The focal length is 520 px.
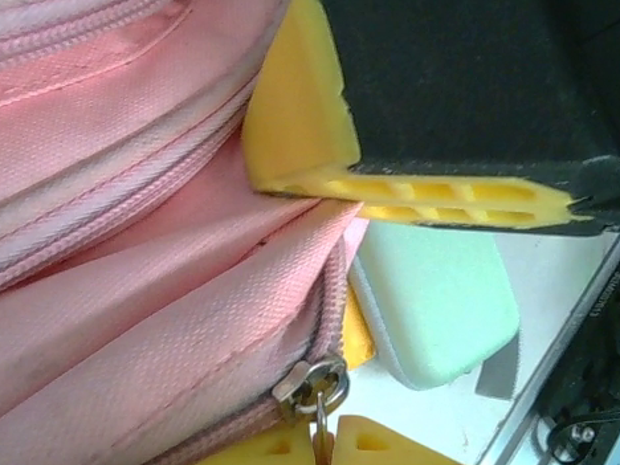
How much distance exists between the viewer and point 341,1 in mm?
86

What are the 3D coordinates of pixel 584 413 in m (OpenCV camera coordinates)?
(0.176, 0.116, 0.325)

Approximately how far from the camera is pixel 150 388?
8.0cm

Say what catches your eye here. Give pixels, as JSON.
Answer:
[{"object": "large soft pink fabric backpack", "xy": [92, 268]}]

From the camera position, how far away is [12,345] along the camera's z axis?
91 mm

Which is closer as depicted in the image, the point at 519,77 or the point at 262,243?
the point at 519,77

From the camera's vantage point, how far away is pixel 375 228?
22.9cm

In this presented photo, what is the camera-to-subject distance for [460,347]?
24.0cm

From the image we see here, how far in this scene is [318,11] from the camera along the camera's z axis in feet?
0.288

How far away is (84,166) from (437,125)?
0.233 feet

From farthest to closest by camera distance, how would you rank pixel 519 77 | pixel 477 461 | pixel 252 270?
pixel 477 461, pixel 252 270, pixel 519 77

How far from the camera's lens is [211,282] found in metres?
0.092

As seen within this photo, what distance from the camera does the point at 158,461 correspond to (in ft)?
0.271

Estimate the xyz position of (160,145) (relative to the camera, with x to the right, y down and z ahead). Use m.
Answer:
(-0.032, -0.019, 0.114)

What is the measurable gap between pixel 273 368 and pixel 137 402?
0.022 metres

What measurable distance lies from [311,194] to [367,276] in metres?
0.144

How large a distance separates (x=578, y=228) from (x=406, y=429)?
0.679 ft

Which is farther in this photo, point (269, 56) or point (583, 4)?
point (269, 56)
